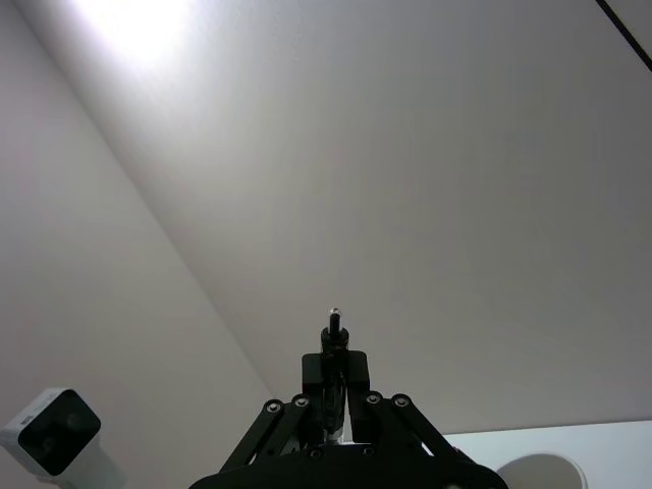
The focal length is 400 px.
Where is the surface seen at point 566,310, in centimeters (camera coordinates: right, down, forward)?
(27.7, 7.6, 46.0)

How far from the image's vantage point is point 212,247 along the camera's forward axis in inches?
30.87

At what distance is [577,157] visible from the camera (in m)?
0.385

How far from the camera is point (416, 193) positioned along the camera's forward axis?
1.630ft

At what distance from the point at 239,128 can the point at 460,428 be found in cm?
58.8

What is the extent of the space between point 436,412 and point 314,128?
1.595ft

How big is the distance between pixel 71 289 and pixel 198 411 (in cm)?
33.0

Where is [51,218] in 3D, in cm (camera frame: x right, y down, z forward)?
(-47.4, -4.5, 68.0)

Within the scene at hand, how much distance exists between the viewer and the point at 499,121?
16.06 inches

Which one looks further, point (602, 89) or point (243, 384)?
point (243, 384)

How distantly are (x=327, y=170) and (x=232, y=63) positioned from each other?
0.200 metres

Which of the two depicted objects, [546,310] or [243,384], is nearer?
[546,310]

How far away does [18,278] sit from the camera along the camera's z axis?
0.617 m

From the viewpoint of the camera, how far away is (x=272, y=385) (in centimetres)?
90.3

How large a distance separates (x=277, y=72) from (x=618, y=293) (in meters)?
0.480

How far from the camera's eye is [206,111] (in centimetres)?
62.7

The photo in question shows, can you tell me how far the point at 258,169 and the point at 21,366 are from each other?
1.498 feet

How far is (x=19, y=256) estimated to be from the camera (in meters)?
0.628

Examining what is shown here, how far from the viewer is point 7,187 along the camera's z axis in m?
0.645

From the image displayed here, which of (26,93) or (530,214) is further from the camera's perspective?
(26,93)

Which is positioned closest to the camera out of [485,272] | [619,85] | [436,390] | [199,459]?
[619,85]

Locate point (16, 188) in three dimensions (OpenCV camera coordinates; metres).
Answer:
(-0.514, -0.092, 0.655)

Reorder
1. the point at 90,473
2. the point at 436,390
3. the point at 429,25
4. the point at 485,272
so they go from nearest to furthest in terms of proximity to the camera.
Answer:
the point at 90,473, the point at 429,25, the point at 485,272, the point at 436,390
